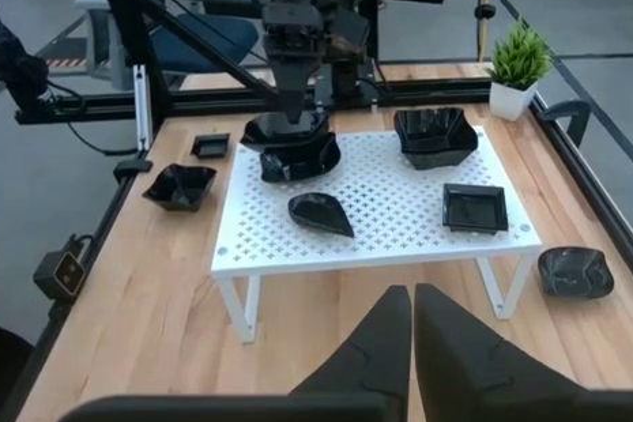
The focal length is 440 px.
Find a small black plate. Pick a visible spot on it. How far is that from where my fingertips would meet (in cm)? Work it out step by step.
Where the fingertips would meet: at (414, 301), depth ~ 10.9 cm
Small black plate: at (475, 208), depth ~ 44.1 cm
Ahead = object depth - fingertip depth = 44.1 - 10.9 = 33.2 cm
Right of the fingertips ~ 9.3 cm
Down from the fingertips ~ -3.6 cm
Total distance = sqrt(ahead**2 + right**2 + down**2) = sqrt(33.2**2 + 9.3**2 + (-3.6)**2) = 34.7 cm
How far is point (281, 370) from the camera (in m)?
0.477
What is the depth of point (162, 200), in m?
0.642
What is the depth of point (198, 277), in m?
0.571
